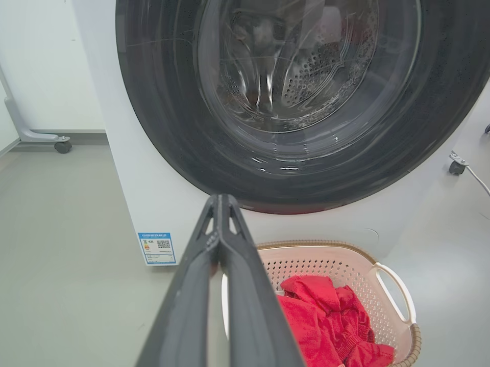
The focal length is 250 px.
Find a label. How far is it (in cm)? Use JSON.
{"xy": [154, 241], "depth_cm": 54.3}
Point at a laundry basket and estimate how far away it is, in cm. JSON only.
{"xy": [331, 259], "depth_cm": 50.7}
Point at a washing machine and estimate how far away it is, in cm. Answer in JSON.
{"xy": [288, 103], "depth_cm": 41.1}
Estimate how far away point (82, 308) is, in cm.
54.1
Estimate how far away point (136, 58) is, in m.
0.296
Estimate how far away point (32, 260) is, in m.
0.633
